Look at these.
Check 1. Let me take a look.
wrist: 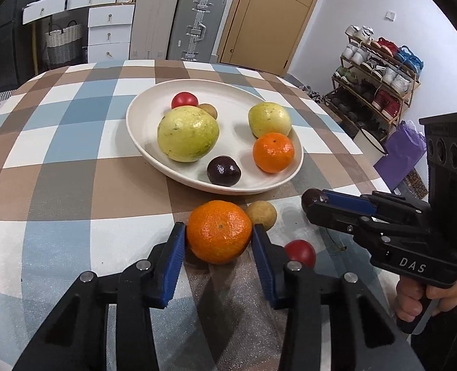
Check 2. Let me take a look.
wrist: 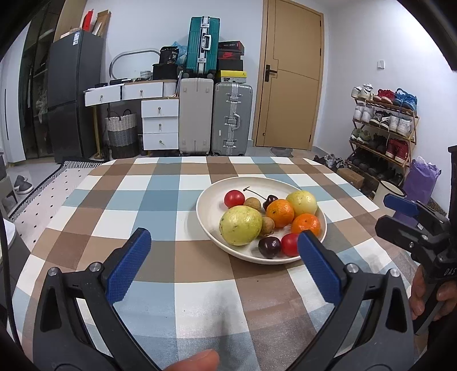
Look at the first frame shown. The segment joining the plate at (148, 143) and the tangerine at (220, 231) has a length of 0.12 metres.
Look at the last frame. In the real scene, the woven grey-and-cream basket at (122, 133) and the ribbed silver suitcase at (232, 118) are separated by 1.10 metres, point to point.
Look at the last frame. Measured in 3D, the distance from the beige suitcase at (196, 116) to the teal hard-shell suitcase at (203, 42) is 0.78 metres.
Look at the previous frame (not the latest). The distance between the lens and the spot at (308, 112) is 0.37 metres.
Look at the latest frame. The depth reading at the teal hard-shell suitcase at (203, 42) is 1.34 metres.
